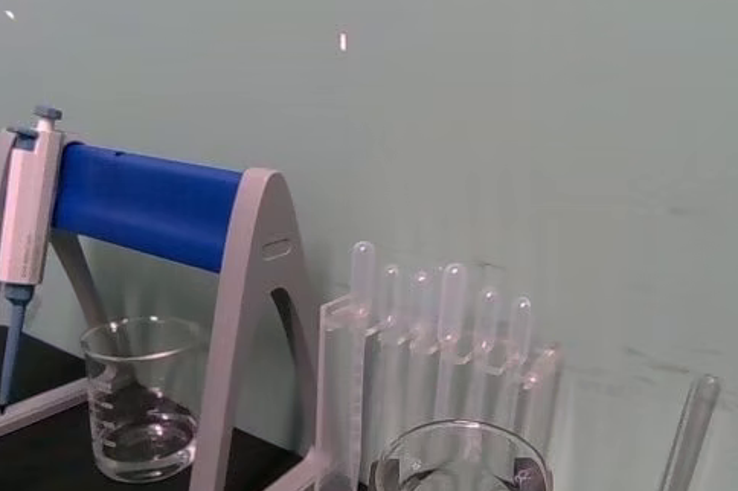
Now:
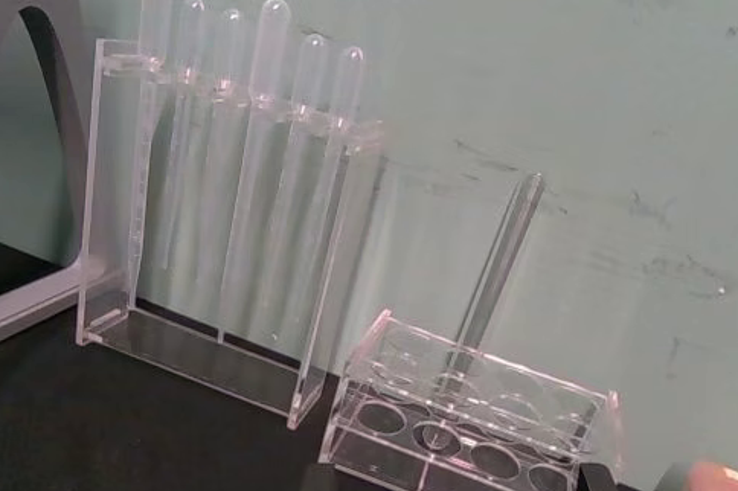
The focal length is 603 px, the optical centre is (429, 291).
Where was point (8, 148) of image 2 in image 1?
[257, 364]
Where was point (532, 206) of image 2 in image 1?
[711, 405]
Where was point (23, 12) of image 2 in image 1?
[272, 293]
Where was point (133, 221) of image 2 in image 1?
[353, 435]
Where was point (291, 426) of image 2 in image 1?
out of view
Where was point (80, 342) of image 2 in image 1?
out of view
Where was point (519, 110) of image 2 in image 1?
[683, 319]
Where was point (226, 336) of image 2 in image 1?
out of view
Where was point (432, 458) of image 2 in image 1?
out of view
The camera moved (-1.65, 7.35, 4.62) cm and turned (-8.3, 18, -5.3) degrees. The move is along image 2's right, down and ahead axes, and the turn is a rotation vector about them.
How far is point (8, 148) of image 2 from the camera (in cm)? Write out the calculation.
In image 1: (257, 364)
Lens distortion: small
With the camera's turn undone = (257, 364) rotated by (8.3, -18, 5.3) degrees = (22, 252)
Disparity in y = 252 - 148 = 104 px
Pixels from centre = 252 - 291 = -39 px
Depth = (focal length * move down - pixels from centre * move ahead) / disparity = (603 * 7.35 - (-39) * 4.62) / 104 = (4432.05 - (-180.18)) / 104 = 4612.23 / 104 = 44.3 cm
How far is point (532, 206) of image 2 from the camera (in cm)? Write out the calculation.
In image 1: (711, 405)
Lens distortion: small
With the camera's turn undone = (711, 405) rotated by (8.3, -18, 5.3) degrees = (494, 325)
Disparity in y = 325 - 206 = 119 px
Pixels from centre = 325 - 291 = 34 px
Depth = (focal length * move down - pixels from centre * move ahead) / disparity = (603 * 7.35 - 34 * 4.62) / 119 = (4432.05 - 157.08) / 119 = 4274.97 / 119 = 35.9 cm
